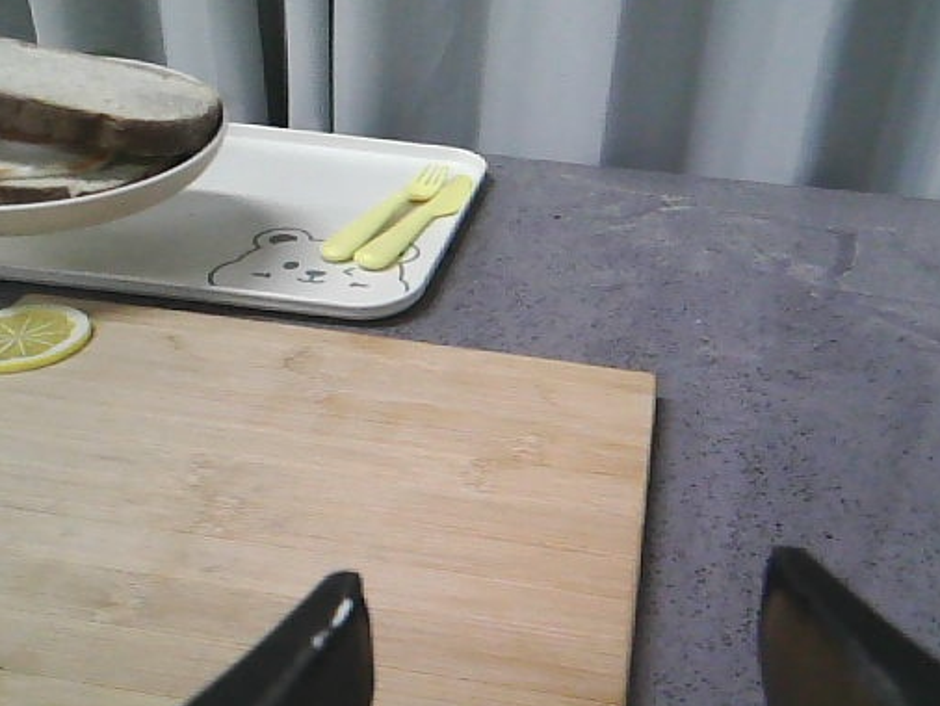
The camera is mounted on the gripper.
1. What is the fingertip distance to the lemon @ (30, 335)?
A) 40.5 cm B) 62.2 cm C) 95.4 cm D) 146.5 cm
A) 40.5 cm
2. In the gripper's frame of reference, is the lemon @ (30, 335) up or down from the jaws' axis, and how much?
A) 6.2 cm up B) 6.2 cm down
B) 6.2 cm down
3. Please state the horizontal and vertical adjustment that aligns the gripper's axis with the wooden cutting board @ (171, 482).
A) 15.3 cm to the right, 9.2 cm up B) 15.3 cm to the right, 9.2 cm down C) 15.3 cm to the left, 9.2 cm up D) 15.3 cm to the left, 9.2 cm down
D) 15.3 cm to the left, 9.2 cm down
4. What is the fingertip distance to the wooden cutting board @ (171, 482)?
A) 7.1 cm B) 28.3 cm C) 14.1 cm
B) 28.3 cm
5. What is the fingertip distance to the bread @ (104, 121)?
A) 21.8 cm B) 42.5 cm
B) 42.5 cm
